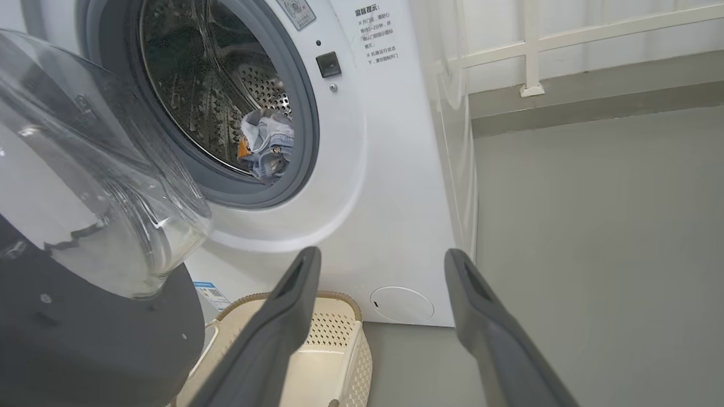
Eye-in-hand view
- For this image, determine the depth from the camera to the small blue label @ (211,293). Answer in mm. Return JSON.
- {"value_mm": 648}
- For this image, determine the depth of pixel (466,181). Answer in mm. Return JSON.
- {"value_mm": 474}
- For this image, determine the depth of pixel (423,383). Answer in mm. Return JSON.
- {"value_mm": 435}
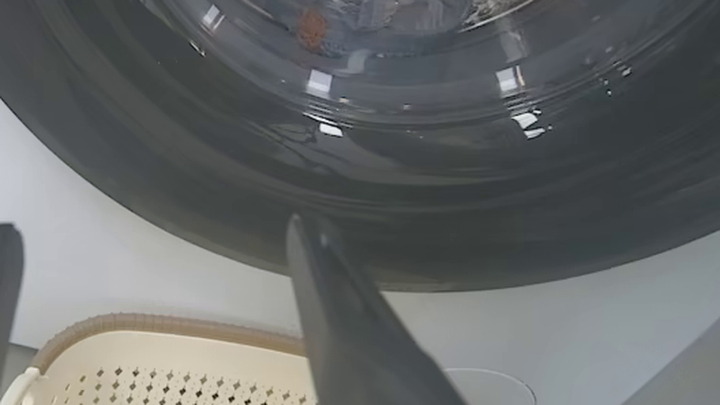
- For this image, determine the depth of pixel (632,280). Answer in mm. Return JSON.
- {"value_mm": 460}
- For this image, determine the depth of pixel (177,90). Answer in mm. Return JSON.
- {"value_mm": 320}
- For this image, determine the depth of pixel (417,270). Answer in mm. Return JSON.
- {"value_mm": 374}
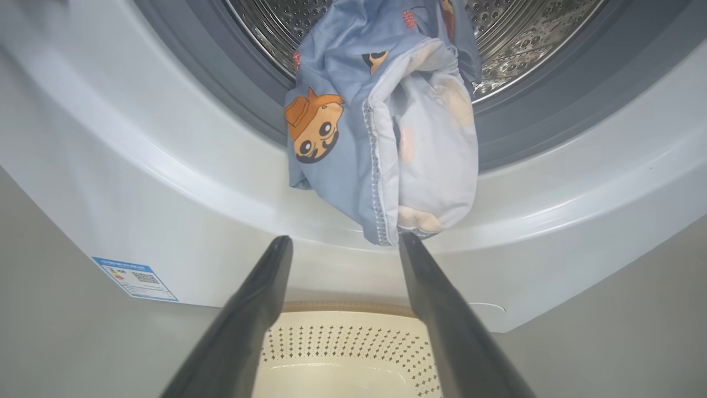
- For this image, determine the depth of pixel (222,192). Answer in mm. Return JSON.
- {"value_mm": 214}
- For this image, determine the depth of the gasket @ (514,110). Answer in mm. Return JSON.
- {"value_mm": 217}
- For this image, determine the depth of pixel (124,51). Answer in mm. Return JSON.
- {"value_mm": 140}
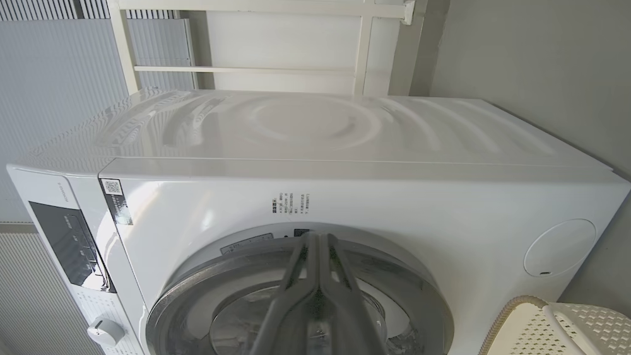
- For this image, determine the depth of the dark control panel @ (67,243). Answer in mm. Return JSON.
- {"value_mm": 390}
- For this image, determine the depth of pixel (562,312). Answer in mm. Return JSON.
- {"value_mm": 347}
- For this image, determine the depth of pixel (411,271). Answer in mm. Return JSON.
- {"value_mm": 356}
